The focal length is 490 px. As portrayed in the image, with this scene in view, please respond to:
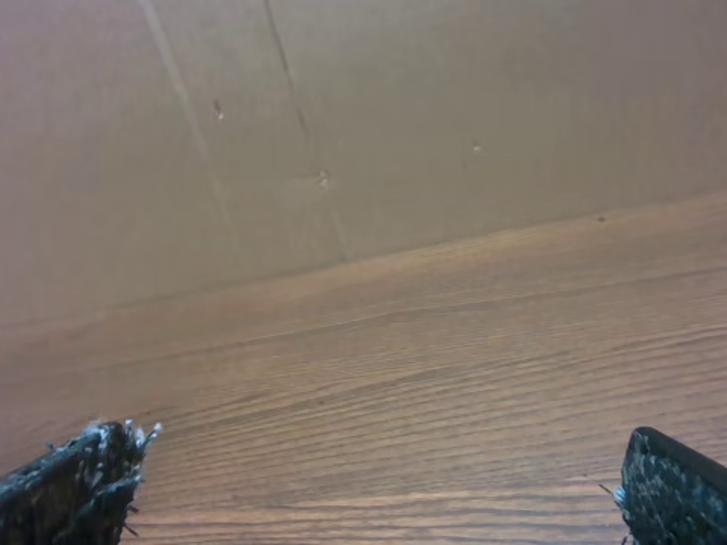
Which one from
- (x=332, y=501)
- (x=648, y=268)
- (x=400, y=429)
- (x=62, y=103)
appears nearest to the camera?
(x=332, y=501)

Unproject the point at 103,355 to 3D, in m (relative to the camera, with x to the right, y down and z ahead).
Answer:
(-0.317, 0.101, 0.616)

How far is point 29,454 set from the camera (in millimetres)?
467

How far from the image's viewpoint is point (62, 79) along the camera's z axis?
24.21 inches

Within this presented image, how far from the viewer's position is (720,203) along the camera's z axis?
509 mm

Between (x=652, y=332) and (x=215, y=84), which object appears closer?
(x=652, y=332)

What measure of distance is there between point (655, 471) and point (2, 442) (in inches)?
23.59

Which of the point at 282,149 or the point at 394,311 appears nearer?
the point at 394,311

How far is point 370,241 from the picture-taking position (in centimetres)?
64.2

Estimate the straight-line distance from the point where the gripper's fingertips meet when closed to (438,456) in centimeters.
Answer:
24.9

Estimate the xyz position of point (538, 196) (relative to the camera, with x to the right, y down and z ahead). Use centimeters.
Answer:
(21.0, -9.2, 57.9)

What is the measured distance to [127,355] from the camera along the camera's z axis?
59.6 centimetres

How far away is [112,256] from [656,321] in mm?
683

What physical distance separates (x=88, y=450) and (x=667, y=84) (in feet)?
1.993

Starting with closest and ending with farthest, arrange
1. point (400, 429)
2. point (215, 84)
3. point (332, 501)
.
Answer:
point (332, 501)
point (400, 429)
point (215, 84)

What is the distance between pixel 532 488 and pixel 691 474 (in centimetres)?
23.4

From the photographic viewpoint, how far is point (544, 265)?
1.641 ft

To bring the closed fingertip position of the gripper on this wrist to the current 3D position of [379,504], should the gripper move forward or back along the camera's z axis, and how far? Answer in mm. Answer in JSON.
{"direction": "forward", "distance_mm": 211}

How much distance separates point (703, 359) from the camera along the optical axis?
0.327 meters

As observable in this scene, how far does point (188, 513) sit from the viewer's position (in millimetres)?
346

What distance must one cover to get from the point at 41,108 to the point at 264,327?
16.07 inches

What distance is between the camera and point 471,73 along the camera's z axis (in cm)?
53.4

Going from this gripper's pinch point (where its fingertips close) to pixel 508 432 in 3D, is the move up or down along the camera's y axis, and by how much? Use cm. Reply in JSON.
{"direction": "down", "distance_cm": 7.2}

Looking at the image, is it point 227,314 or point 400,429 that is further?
point 227,314

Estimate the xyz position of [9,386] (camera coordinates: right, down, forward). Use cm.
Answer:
(-43.0, 13.9, 61.6)

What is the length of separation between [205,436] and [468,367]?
22.5cm

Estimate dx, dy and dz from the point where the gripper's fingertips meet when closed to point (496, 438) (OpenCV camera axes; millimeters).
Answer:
(84, 76, 228)
